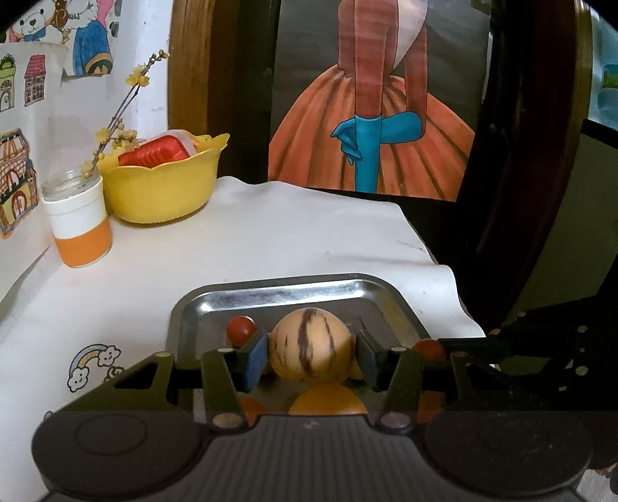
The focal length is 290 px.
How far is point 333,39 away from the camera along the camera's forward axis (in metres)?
0.531

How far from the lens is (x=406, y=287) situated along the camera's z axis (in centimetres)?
29.2

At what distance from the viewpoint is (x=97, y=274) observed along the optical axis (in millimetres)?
261

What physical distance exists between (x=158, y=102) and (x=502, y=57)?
3.070 feet

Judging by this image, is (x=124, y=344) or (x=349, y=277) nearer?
(x=124, y=344)

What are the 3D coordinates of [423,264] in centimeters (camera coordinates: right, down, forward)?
(13.5, -0.5, 32.9)

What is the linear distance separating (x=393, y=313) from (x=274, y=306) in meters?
0.107

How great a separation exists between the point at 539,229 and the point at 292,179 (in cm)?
70.3

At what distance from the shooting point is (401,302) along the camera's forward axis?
0.823ft

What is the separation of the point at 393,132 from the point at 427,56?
0.249 m

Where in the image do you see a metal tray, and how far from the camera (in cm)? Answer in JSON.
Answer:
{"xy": [293, 294], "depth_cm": 26.0}

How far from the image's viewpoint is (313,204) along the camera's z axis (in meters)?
0.457

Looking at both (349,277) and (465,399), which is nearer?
(465,399)

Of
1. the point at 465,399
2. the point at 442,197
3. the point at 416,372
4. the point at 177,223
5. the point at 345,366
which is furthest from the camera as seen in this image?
the point at 442,197

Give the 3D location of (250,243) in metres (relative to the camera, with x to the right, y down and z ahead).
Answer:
(-0.075, -0.031, 0.345)

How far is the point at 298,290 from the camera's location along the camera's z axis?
261mm

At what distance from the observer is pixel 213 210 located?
1.344 ft

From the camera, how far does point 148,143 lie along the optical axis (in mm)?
315
